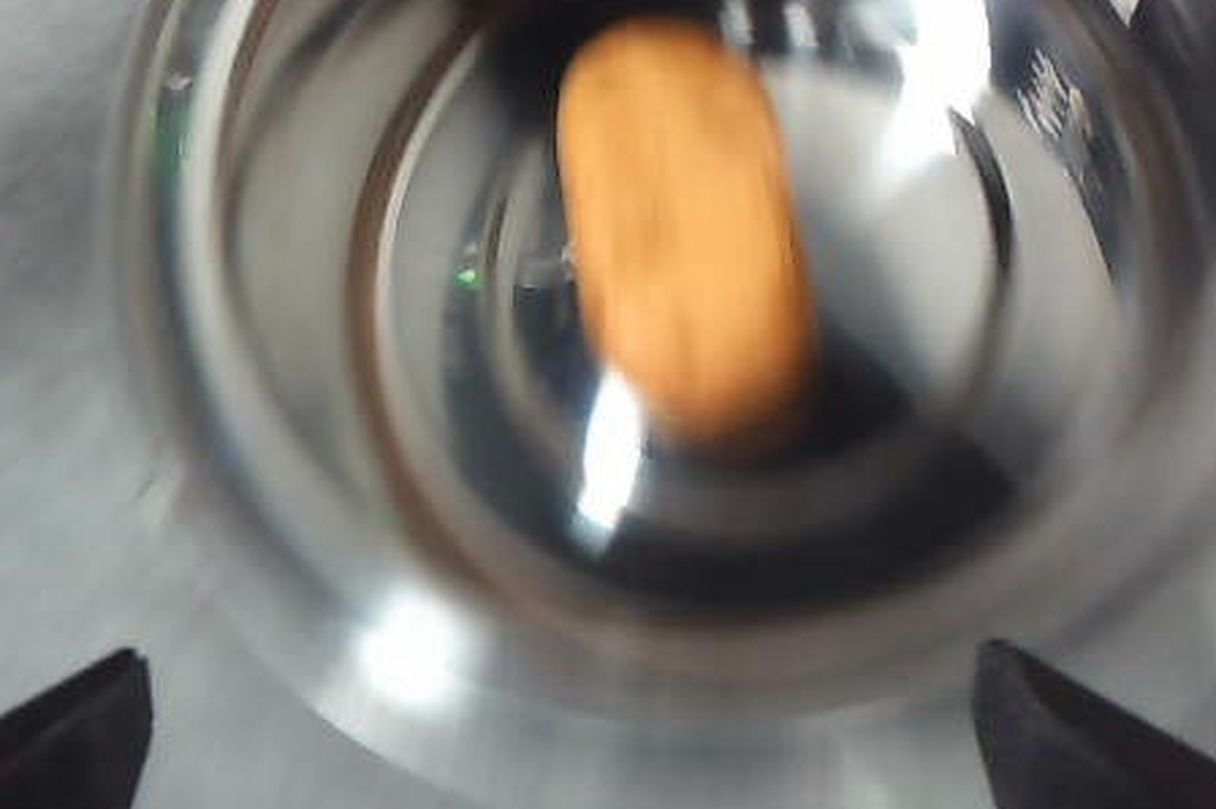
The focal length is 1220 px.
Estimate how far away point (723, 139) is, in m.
0.261
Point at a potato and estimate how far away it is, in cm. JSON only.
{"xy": [690, 232], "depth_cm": 25.6}
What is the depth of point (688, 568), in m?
0.294
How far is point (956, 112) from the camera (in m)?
0.298
